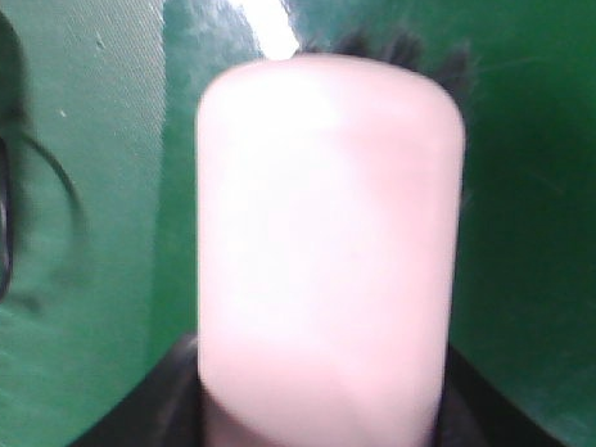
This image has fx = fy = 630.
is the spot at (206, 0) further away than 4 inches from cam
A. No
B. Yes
B
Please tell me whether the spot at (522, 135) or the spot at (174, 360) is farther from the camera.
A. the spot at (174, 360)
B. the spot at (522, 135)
B
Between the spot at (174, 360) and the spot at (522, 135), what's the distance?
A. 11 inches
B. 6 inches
B
